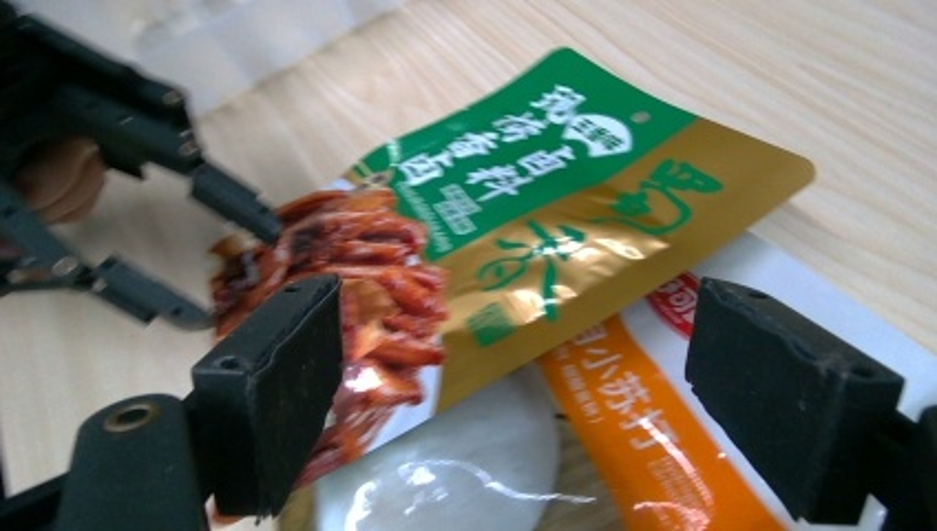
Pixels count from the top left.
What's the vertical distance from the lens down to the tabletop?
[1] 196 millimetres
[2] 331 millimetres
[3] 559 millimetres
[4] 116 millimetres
[1] 196 millimetres
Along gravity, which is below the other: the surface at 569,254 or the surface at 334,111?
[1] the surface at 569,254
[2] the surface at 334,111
[2] the surface at 334,111
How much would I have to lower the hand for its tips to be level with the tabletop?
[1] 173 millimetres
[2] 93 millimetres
[2] 93 millimetres
